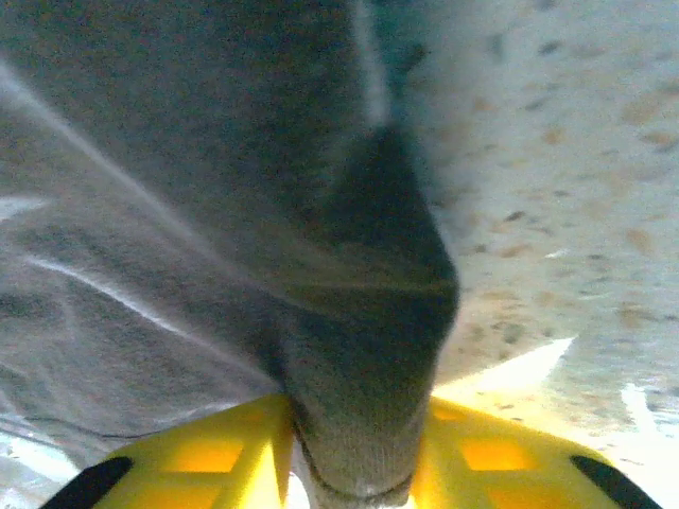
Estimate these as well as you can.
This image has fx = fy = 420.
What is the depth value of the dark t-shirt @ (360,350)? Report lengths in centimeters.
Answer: Around 6.9 cm
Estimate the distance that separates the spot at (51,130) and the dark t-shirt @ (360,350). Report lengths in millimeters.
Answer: Around 59 mm
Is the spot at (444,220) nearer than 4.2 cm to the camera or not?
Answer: No
